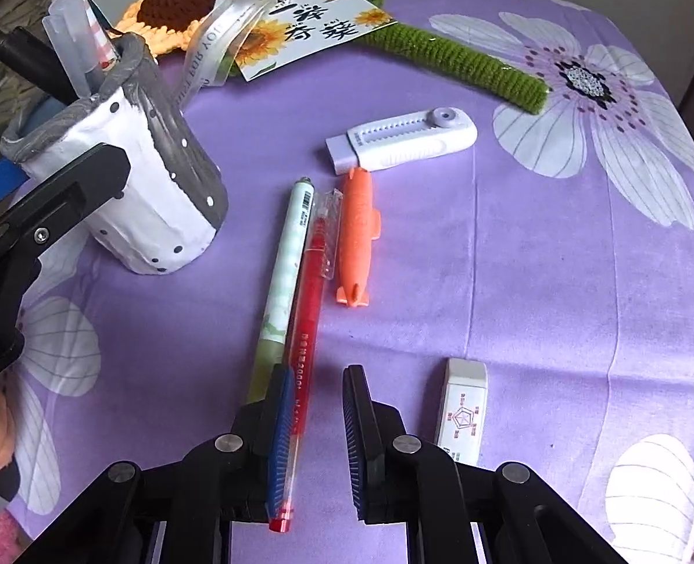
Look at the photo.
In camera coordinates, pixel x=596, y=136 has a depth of 6.8 in.
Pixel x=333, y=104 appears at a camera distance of 7.8 in.
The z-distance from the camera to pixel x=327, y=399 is 5.1 in.
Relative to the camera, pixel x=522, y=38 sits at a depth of 8.8 in.
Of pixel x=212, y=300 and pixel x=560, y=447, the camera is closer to pixel x=560, y=447.
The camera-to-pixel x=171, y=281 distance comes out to 6.3 in.
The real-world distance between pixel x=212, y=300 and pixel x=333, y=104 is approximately 5.3 in.
